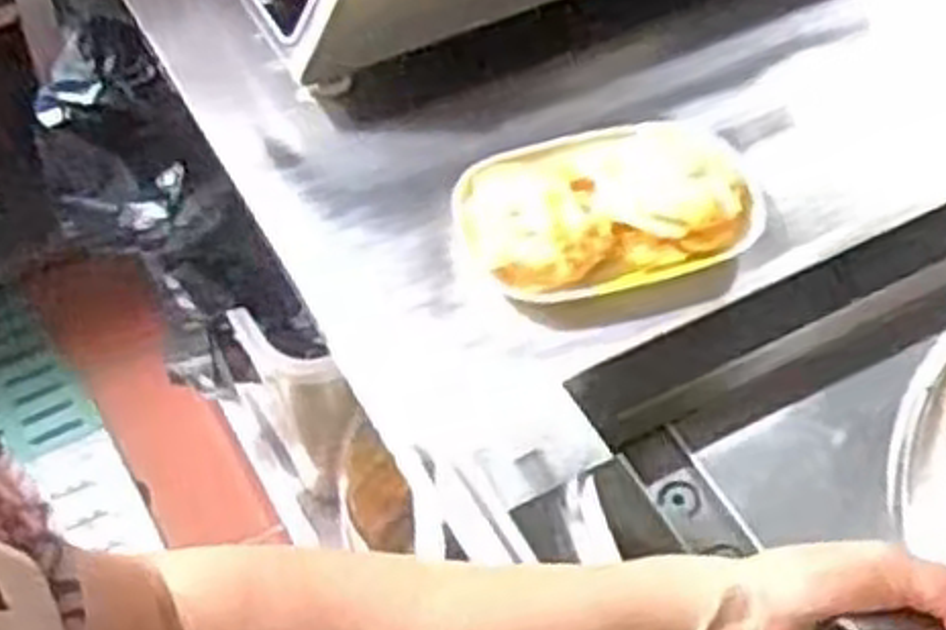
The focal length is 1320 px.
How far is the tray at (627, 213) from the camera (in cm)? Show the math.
Opposite edges: (461, 246), (756, 181)
True size ~ 21.8 cm
Size in pixels = sqrt((756 - 461)**2 + (246 - 181)**2) = 302 px
Depth = focal length * true size / size in pixels = 1320 * 21.8 / 302 = 95.3 cm
